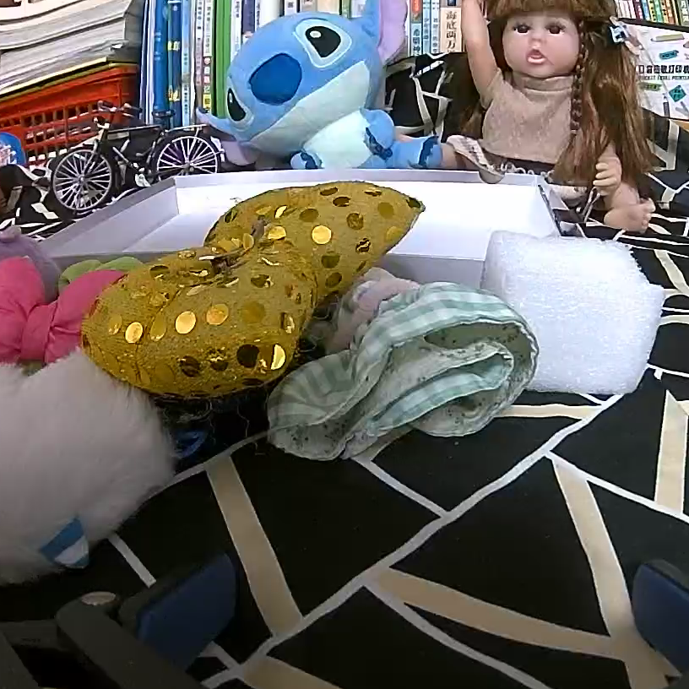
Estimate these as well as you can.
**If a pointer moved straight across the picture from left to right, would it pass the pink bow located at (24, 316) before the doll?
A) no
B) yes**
B

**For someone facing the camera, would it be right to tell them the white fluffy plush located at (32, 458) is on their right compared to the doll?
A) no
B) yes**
B

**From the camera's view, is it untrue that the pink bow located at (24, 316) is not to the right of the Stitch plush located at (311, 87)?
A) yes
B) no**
B

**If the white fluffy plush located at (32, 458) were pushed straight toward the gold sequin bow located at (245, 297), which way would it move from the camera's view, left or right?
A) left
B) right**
B

